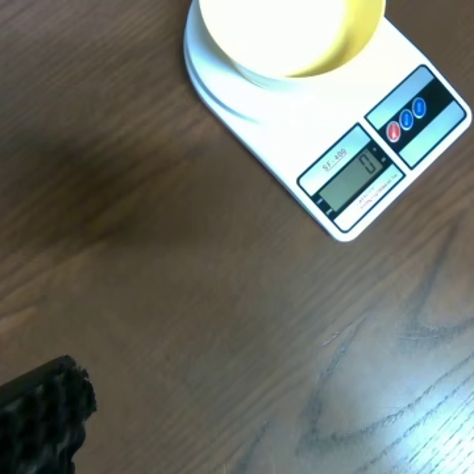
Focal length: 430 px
<question>relative position of the blue button at (419, 105) wrt fingertips in gripper coords
A: 3.9 inches to the left, 0.7 inches up and 10.8 inches forward
B: 3.9 inches to the right, 0.7 inches up and 10.8 inches forward</question>
<answer>B</answer>
<question>Where's the scale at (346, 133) relative to the claw, left or right?
A: left
B: right</question>
<answer>B</answer>
<question>If the hand keeps moving straight where it points, how far until the fingertips are level with the scale?
A: 10.0 inches
B: 15.0 inches
C: 22.5 inches
D: 33.6 inches</question>
<answer>A</answer>
